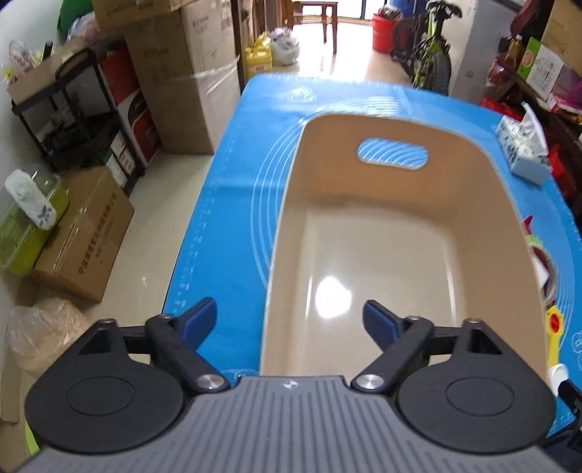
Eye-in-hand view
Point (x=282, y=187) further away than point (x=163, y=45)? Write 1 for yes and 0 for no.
0
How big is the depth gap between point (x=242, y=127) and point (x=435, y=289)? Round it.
roughly 0.15 m
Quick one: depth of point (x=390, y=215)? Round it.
roughly 0.32 m
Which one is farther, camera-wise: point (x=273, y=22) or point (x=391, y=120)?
point (x=273, y=22)
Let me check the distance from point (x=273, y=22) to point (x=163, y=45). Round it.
roughly 1.31 m
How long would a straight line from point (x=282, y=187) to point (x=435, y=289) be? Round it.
roughly 0.22 m
